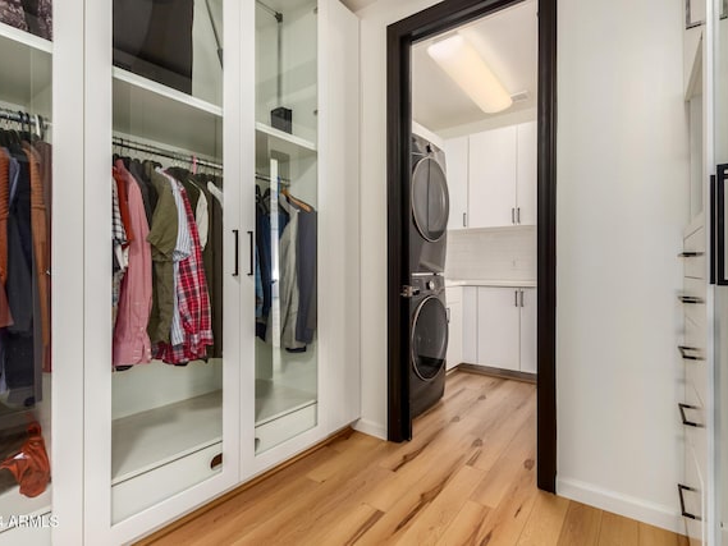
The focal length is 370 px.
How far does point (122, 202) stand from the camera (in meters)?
1.37

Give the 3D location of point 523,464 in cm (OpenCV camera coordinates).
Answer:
(83, 100, 189)

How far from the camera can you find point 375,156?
7.39ft

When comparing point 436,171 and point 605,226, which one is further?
point 436,171

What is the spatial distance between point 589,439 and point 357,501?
1057 millimetres

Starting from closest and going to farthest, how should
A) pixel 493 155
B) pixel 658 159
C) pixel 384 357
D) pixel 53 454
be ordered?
1. pixel 53 454
2. pixel 658 159
3. pixel 384 357
4. pixel 493 155

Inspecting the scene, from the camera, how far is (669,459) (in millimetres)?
1425

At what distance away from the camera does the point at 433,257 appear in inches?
107

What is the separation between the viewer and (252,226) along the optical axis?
1.71 m

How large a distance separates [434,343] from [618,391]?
1.31 meters

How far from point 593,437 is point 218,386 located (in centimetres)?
166

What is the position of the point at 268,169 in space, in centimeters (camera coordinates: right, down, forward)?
(-47, -52, 186)

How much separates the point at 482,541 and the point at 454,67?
2895mm

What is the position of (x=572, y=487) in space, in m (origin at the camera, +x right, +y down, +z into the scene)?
(0.93, 0.96, 1.62)

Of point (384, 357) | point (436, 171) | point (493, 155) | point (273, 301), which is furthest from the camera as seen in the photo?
point (493, 155)

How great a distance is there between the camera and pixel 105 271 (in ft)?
4.19

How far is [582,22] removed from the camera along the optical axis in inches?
62.6

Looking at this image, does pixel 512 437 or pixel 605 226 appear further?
pixel 512 437

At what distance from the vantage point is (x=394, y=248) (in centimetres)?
214

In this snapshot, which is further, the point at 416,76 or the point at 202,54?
the point at 416,76

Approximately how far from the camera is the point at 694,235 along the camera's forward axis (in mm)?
1087

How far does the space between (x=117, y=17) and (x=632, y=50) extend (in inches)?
77.7

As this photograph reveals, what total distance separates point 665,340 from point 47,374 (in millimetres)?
2199
